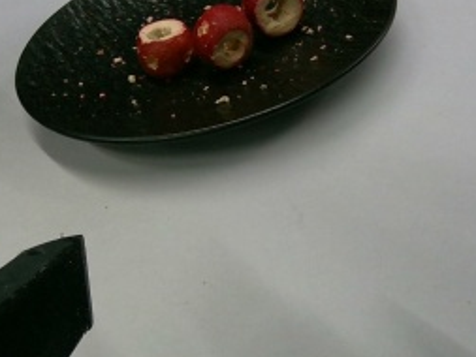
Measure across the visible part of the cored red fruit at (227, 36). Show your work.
Actual size ≈ 2.7 cm
Opposite edges: (194, 36), (251, 36)
Size in pixels = 251 - 194 = 57 px
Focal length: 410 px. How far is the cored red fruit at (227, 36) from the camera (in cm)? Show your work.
Distance from the camera = focal length · actual size / size in pixels = 410 · 2.7 / 57 = 19.4 cm
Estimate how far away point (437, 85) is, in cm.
18.6
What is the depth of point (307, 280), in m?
0.136
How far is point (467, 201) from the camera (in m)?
0.144
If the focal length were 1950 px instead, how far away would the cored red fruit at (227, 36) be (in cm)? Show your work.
Distance from the camera = focal length · actual size / size in pixels = 1950 · 2.7 / 57 = 92.4 cm
